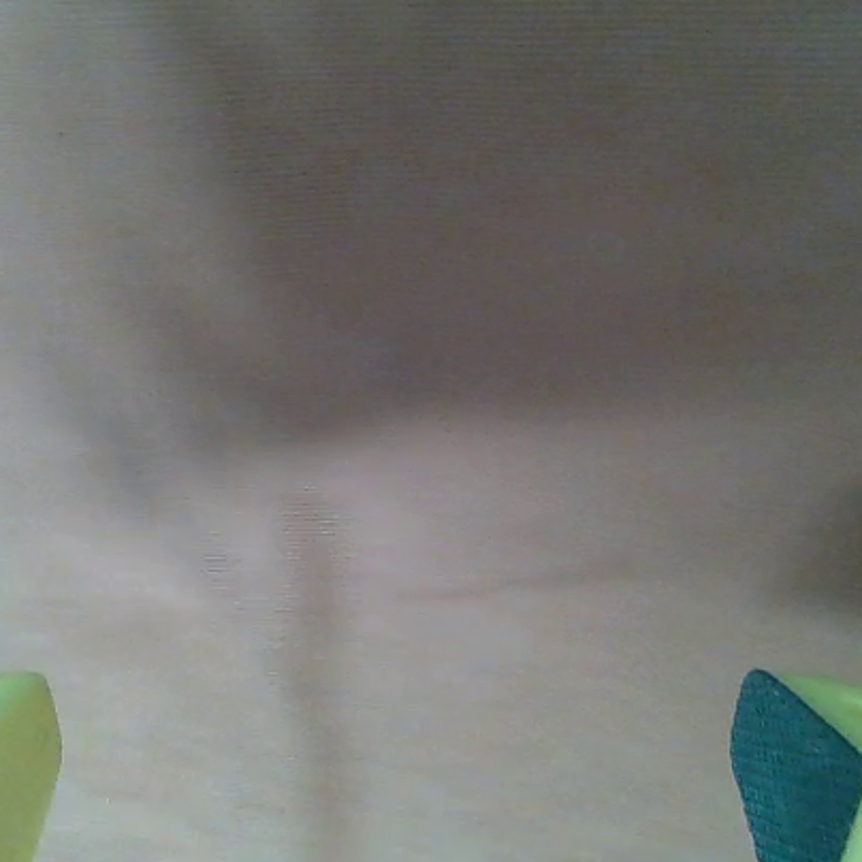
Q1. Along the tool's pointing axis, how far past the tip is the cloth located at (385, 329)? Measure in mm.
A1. Something like 62mm.

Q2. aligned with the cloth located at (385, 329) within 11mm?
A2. no

